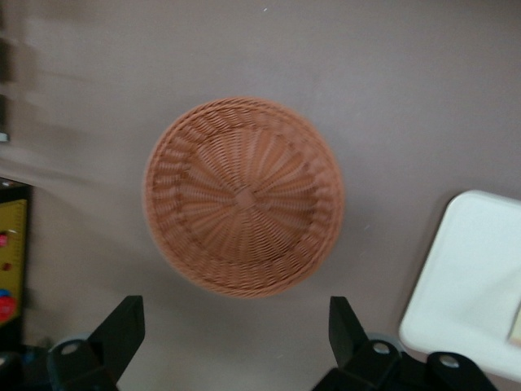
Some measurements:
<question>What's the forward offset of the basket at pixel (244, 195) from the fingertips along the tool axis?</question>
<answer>335 mm</answer>
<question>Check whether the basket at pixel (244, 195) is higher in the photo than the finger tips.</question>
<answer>yes</answer>
